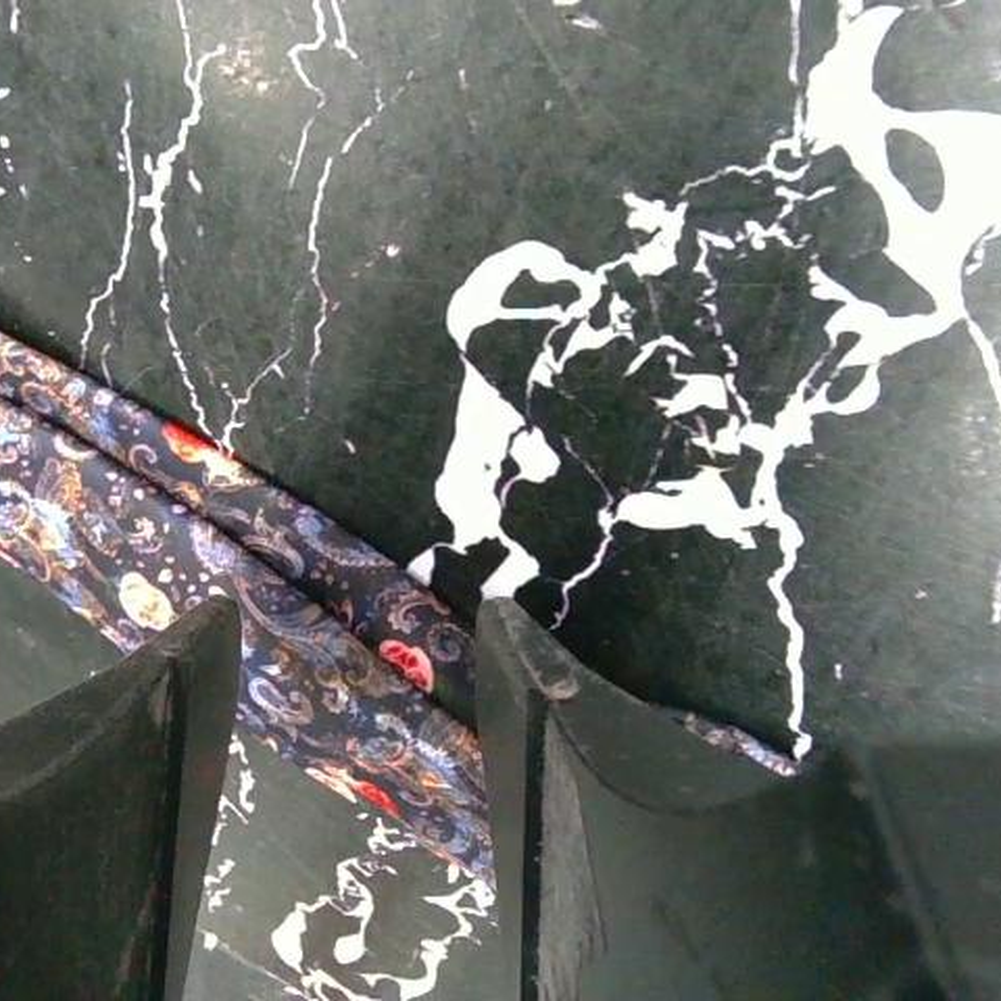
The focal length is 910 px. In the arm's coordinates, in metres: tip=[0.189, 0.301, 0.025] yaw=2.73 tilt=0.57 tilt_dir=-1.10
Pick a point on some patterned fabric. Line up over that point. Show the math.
Patterned fabric: at (107, 501)
Going straight down, the gripper lands at: (372, 593)
Gap right in the image ≈ -0.052 m
Gap up in the image ≈ 0.008 m
Image right, in the arm's axes = (cos(yaw), sin(yaw)) = (cos(2.73), sin(2.73)) = (-0.916, 0.400)
Image up, in the arm's axes = (-sin(yaw), cos(yaw)) = (-0.400, -0.916)
Move = gap right × image right + gap up × image up = -0.052 × (-0.916, 0.400) + 0.008 × (-0.400, -0.916) = (0.044, -0.028) m
Goal = tip + move = (0.189, 0.301) + (0.044, -0.028) = (0.233, 0.273) m
Length of the move = √(0.044² + (-0.028)²) = 0.052 m
Lined up before the move (within 0.02 m)? 0.052 ≥ 0.02, so no
